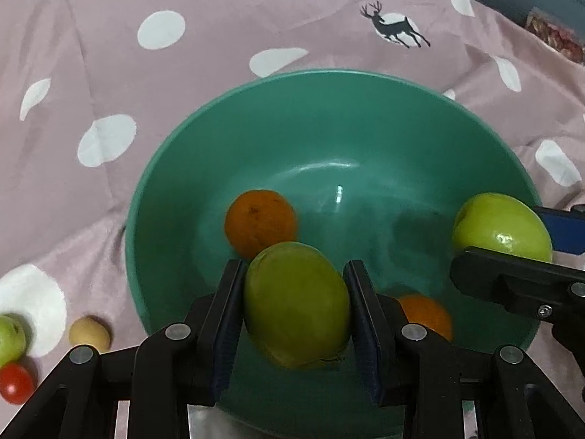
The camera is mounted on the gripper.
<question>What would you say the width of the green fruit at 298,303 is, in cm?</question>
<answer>3.2 cm.</answer>
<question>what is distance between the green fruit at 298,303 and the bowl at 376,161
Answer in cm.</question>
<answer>16.9 cm.</answer>
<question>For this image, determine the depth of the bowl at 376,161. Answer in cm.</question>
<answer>24.2 cm.</answer>
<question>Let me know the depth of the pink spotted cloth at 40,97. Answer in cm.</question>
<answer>32.7 cm.</answer>
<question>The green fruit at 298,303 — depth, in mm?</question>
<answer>92 mm.</answer>
